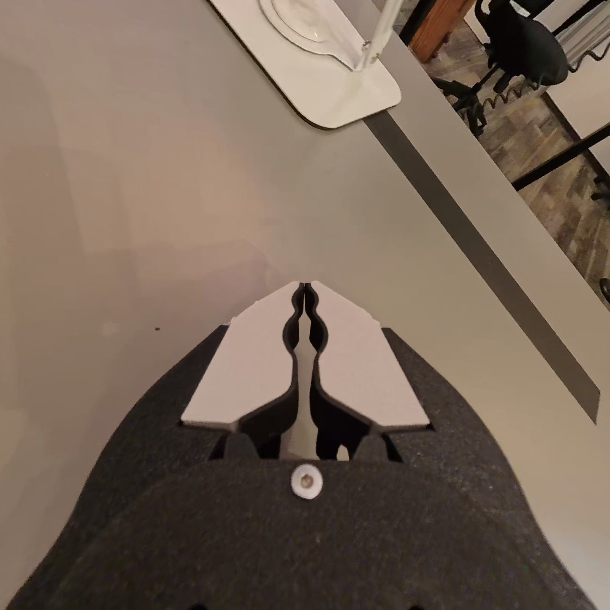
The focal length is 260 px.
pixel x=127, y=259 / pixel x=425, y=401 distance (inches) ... 6.1
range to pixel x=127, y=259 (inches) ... 5.5
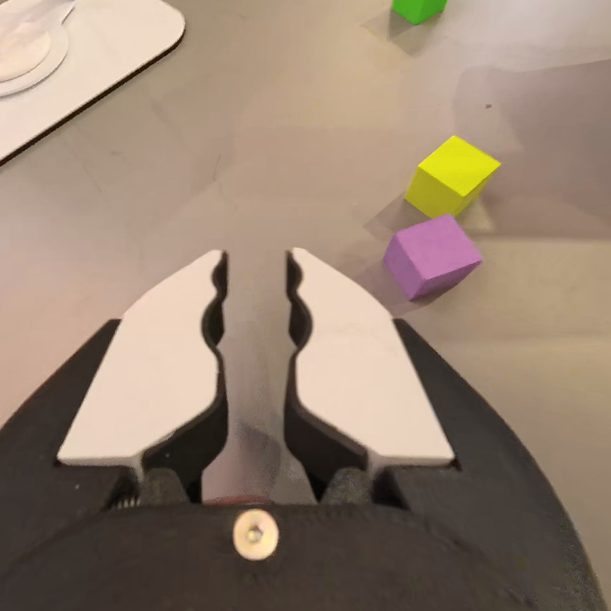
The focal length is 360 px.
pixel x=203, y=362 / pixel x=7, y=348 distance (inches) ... 6.0
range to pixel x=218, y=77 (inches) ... 9.0
